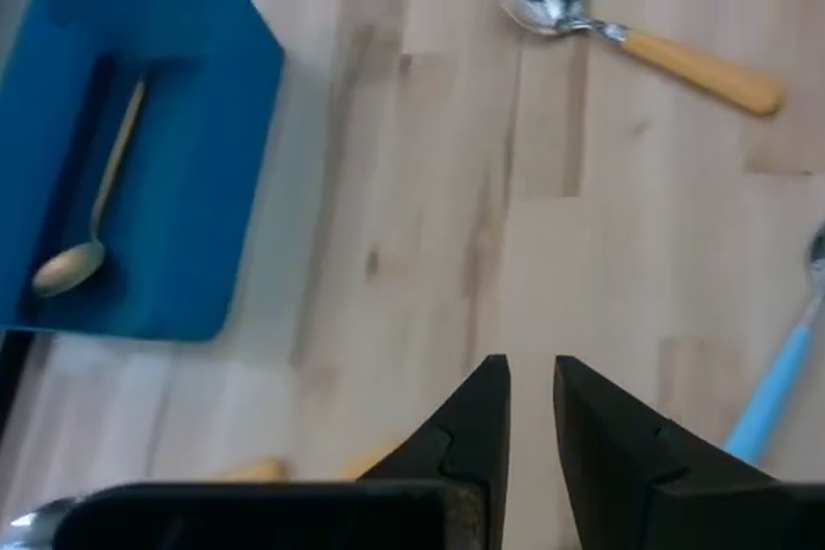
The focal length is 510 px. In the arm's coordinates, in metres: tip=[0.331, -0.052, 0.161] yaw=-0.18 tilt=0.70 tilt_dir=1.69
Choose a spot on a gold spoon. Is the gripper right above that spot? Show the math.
Gold spoon: pixel (66, 269)
Where the gripper would land: (585, 420)
Offset right in the picture ≈ -0.353 m
Offset up in the picture ≈ 0.107 m
Picture right, in the arm's axes = (cos(yaw), sin(yaw)) = (cos(-0.18), sin(-0.18)) = (0.984, -0.179)
Picture up, in the arm's axes = (-sin(yaw), cos(yaw)) = (0.179, 0.984)
Move = offset right × picture right + offset up × picture up = -0.353 × (0.984, -0.179) + 0.107 × (0.179, 0.984) = (-0.328, 0.168) m
Goal = tip + move = (0.331, -0.052) + (-0.328, 0.168) = (0.003, 0.116) m
Distance to move = √((-0.328)² + 0.168²) = 0.369 m
Lined up (within 0.02 m)? 0.369 ≥ 0.02, so no
